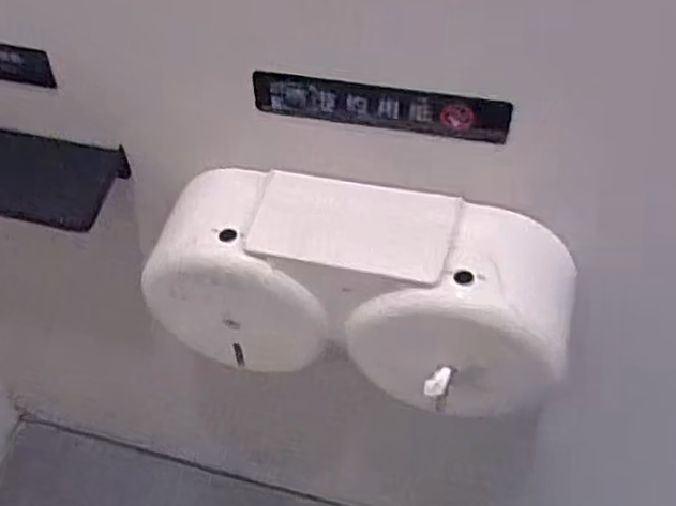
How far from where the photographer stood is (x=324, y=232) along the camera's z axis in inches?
24.14

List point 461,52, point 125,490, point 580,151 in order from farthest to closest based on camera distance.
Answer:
point 125,490, point 580,151, point 461,52

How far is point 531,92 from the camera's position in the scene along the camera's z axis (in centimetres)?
52.3

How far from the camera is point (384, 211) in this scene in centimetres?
62.6

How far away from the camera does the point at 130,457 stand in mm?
1191

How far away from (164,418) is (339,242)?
1.671 feet

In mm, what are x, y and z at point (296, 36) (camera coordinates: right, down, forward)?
(-28, -143, 513)

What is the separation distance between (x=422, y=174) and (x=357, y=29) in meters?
0.161

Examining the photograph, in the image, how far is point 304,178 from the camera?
65.7 cm

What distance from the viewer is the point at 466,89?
0.549 metres

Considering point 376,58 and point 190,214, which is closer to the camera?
point 376,58

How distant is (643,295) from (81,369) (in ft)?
2.167

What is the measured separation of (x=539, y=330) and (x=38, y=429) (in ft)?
2.891

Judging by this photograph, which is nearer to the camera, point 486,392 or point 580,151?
point 580,151

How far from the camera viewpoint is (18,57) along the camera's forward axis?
2.057 feet

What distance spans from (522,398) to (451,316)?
10.6cm

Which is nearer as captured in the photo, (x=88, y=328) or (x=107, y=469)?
(x=88, y=328)

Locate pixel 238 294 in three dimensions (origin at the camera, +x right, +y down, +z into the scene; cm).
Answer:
(-8.4, 3.5, 64.0)

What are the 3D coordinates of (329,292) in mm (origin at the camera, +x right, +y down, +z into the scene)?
(-7, 32, 622)

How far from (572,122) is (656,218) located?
0.102 m

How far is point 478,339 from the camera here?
62.0 cm

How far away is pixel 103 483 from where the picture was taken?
3.827ft

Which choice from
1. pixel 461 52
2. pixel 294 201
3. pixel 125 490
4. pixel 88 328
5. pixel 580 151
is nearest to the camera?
pixel 461 52
